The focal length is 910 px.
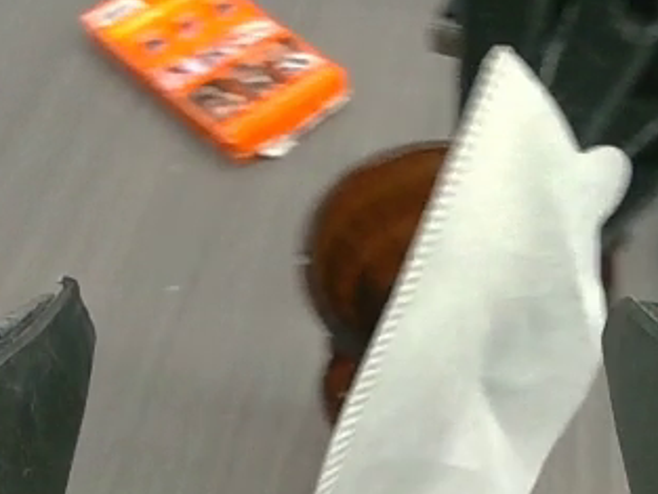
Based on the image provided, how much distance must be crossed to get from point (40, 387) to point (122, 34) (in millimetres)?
558

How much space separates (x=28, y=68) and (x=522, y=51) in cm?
56.0

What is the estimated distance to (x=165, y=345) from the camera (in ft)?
1.72

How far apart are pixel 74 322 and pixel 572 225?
3.54 inches

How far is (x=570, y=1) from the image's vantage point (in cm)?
16.9

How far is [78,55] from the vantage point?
2.205 ft

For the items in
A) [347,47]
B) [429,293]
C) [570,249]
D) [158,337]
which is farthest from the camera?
[347,47]

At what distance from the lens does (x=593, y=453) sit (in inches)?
19.03

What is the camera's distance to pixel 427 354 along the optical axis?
0.487ft

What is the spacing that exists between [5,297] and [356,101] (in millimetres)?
268

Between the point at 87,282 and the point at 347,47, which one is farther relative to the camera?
the point at 347,47

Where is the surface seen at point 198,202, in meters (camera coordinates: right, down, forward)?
(-0.083, -0.029, 0.587)

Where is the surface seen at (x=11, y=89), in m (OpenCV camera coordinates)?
(-0.224, -0.112, 0.649)

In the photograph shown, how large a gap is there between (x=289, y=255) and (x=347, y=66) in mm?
178

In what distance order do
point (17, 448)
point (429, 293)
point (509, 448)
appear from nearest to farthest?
point (17, 448) < point (429, 293) < point (509, 448)

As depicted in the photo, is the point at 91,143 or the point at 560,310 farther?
the point at 91,143

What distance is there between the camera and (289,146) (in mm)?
615

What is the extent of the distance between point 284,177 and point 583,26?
1.452 feet

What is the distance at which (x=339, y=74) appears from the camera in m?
0.63

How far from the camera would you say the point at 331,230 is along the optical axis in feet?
1.05

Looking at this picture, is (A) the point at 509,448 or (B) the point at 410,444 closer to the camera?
(B) the point at 410,444

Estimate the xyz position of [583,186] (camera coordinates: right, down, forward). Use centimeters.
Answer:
(4.8, -1.2, 17.0)

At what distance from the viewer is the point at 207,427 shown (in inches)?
19.42
